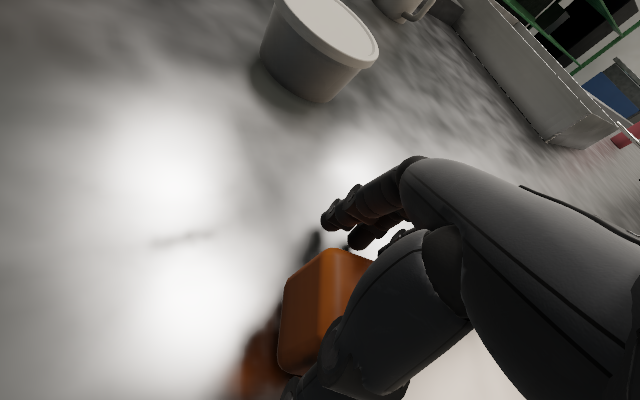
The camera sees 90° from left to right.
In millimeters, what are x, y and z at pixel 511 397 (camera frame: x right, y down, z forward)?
(138, 142, 233)

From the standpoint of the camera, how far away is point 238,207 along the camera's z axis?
0.194 m

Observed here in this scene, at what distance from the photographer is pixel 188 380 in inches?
5.28

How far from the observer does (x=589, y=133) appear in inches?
32.57

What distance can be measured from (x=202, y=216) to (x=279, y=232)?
1.84 inches

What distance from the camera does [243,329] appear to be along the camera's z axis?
0.157 metres

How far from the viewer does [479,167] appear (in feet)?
1.455

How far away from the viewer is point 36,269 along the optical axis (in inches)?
5.00

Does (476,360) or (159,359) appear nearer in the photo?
(159,359)

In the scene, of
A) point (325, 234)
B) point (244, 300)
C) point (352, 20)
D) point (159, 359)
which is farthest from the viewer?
point (352, 20)

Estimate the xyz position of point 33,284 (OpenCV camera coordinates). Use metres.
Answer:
(-0.110, 0.032, 0.124)

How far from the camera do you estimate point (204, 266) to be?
16.4cm

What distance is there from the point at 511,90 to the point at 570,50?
6.055 m

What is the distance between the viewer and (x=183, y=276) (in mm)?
155

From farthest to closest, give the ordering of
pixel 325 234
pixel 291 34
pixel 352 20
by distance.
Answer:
pixel 352 20 → pixel 291 34 → pixel 325 234

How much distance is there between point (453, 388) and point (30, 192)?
255 mm

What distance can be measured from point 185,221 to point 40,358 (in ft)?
0.254

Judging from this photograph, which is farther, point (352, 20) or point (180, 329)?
point (352, 20)

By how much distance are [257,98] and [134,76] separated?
87mm

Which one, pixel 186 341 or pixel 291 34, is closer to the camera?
pixel 186 341

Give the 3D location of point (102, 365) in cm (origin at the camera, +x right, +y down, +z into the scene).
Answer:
(-8.2, 6.3, 12.2)

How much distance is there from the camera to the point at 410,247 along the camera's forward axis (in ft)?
0.286

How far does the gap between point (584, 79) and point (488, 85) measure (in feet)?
26.693
